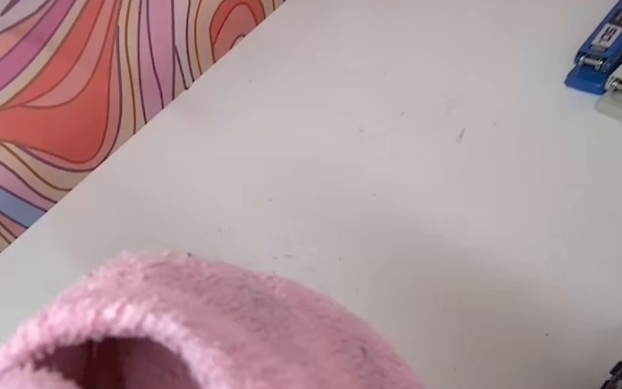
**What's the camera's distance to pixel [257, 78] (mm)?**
around 655mm

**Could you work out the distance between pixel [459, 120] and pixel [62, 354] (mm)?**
around 516mm

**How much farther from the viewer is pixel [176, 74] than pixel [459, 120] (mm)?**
around 164mm

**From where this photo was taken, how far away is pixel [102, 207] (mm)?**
around 562mm

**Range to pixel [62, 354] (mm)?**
around 70mm

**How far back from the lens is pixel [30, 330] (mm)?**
around 70mm

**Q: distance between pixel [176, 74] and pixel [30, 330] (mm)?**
around 683mm

